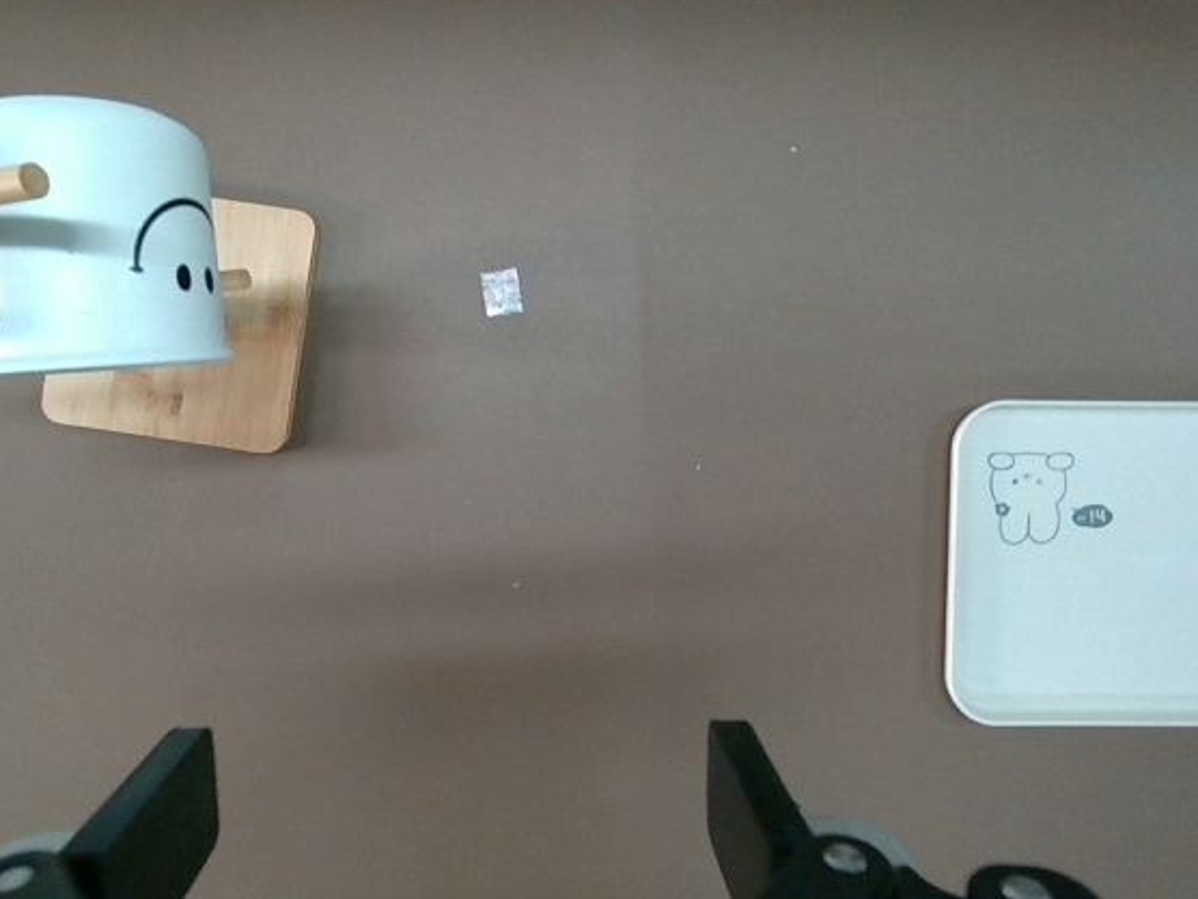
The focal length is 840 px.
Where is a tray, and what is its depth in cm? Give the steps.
Location: (1076, 494)
Opposite edges: (1074, 402), (1074, 723)
Apparent span = 723 - 402 = 321 px
Actual span ≈ 21.8 cm
Depth = focal length × actual span / apparent span = 840 × 21.8 / 321 = 57.0 cm
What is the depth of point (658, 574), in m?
0.56
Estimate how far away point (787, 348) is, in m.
0.56
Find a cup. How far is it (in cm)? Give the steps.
Location: (93, 277)
Opposite edges: (17, 97), (34, 372)
Apparent span = √((34 - 17)² + (372 - 97)²) = 276 px
Actual span ≈ 8.7 cm
Depth = focal length × actual span / apparent span = 840 × 8.7 / 276 = 26.5 cm
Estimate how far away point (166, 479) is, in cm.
55.4
